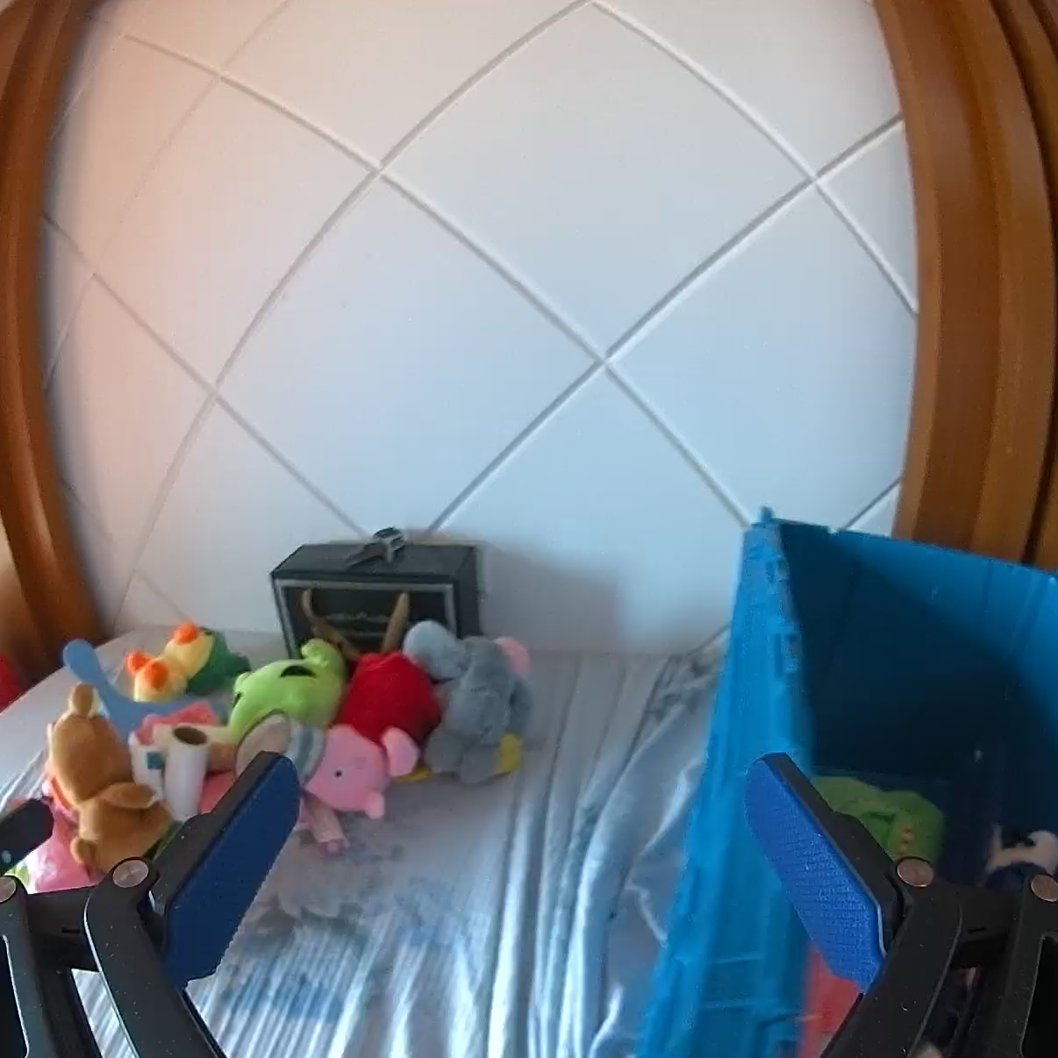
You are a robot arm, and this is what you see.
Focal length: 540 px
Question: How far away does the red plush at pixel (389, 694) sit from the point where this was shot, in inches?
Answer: 21.0

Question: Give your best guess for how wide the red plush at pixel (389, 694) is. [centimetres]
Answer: 10.2

